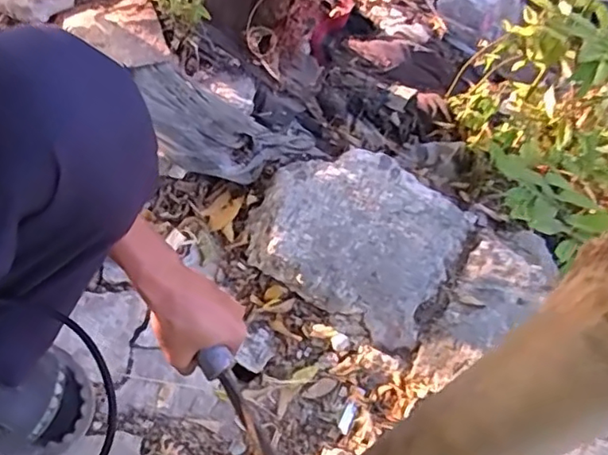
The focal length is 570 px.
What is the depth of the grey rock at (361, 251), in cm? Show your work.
Endpoints: (273, 179), (446, 291)
Physical size ≈ 28.2 cm
Size in the image = √((446 − 273)² + (291 − 179)²) = 206 px
Distance from the camera = focal length × physical size / size in the image = 570 × 28.2 / 206 = 78.0 cm
